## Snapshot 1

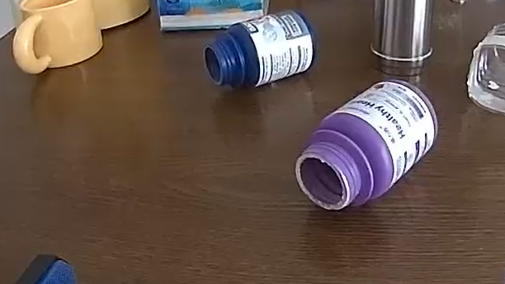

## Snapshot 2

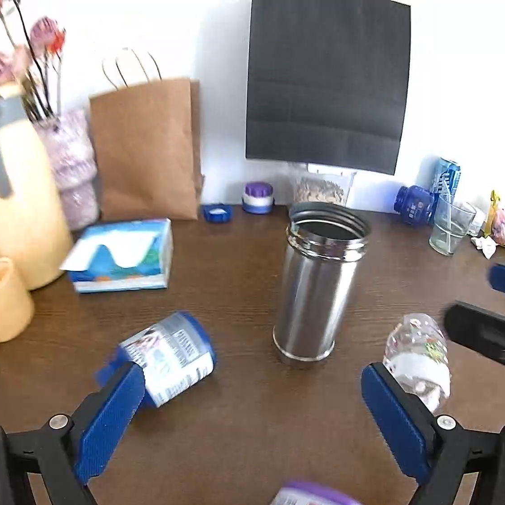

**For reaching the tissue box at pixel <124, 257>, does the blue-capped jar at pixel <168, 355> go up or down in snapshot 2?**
up

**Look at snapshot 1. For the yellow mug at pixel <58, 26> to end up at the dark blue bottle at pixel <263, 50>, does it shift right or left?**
right

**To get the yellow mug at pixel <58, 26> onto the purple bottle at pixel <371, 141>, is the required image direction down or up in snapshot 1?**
down

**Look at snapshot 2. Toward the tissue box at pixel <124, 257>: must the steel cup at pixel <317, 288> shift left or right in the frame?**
left

